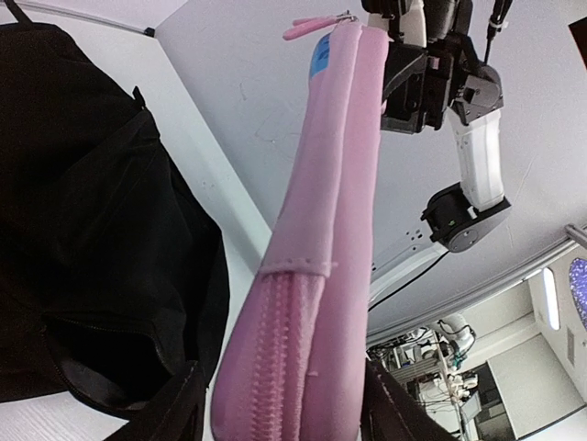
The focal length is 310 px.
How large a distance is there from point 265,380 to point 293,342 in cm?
1.3

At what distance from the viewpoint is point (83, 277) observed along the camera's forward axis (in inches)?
6.75

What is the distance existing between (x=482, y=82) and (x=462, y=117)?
54 mm

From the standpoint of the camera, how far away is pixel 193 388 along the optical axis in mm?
79

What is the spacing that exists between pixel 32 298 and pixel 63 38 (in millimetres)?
276

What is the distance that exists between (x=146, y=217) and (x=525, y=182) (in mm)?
804

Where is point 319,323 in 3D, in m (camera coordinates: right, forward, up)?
(0.009, 0.081, -0.029)

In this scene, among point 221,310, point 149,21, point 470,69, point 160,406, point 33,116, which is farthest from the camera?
point 149,21

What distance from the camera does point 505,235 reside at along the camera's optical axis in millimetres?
673

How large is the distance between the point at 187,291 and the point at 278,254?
25.2 cm

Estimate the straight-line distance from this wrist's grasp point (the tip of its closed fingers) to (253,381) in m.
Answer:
0.023

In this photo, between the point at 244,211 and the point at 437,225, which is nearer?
the point at 437,225

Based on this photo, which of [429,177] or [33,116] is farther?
[429,177]

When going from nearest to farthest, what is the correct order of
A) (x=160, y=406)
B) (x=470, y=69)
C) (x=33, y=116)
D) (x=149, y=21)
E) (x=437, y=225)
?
(x=160, y=406) < (x=33, y=116) < (x=470, y=69) < (x=437, y=225) < (x=149, y=21)

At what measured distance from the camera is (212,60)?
2.293ft

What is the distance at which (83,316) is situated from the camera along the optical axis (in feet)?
0.486

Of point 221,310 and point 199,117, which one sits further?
point 199,117

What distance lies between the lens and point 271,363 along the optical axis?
75mm

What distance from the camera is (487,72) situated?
0.257 m

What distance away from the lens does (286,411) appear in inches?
2.76

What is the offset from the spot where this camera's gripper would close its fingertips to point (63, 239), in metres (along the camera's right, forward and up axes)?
(-0.140, 0.068, 0.036)

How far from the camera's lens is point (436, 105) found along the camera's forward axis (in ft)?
0.688

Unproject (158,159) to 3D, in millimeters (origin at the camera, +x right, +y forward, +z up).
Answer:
(-138, 316, 60)

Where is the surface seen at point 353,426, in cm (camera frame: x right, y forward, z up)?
(1.9, 7.2, -5.9)

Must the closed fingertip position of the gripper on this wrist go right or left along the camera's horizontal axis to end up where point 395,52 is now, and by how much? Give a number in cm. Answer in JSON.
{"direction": "right", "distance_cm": 7.8}

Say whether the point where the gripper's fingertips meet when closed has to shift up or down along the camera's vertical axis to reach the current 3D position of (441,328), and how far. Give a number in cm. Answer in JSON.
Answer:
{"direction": "down", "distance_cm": 75.7}

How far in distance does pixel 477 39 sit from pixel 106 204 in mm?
706
